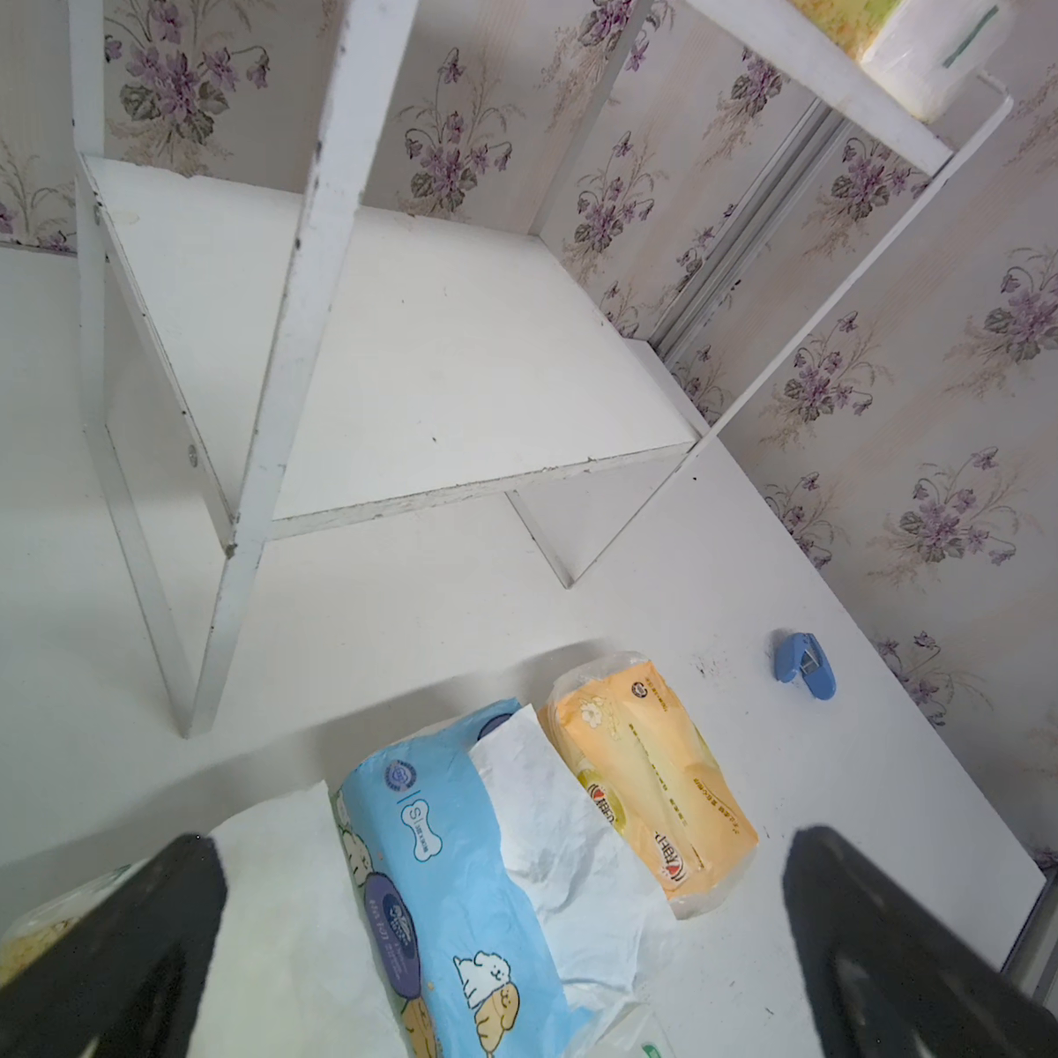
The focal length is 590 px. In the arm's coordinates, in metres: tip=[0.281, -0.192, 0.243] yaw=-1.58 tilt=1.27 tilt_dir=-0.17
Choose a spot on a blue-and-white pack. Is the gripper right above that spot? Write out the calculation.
Blue-and-white pack: at (464, 953)
Spot straight below the gripper: (270, 1012)
Offset right in the picture ≈ 0.070 m
Offset up in the picture ≈ 0.020 m
Picture right, in the arm's axes = (cos(yaw), sin(yaw)) = (cos(-1.58), sin(-1.58)) = (-0.009, -1.000)
Picture up, in the arm's axes = (-sin(yaw), cos(yaw)) = (1.000, -0.009)
Move = offset right · picture right + offset up · picture up = 0.070 · (-0.009, -1.000) + 0.020 · (1.000, -0.009) = (0.019, -0.070) m
New position = tip + move = (0.281, -0.192) + (0.019, -0.070) = (0.300, -0.262) m
Distance to move = √(0.019² + (-0.070)²) = 0.073 m
Lined up (within 0.02 m)? 0.073 ≥ 0.02, so no
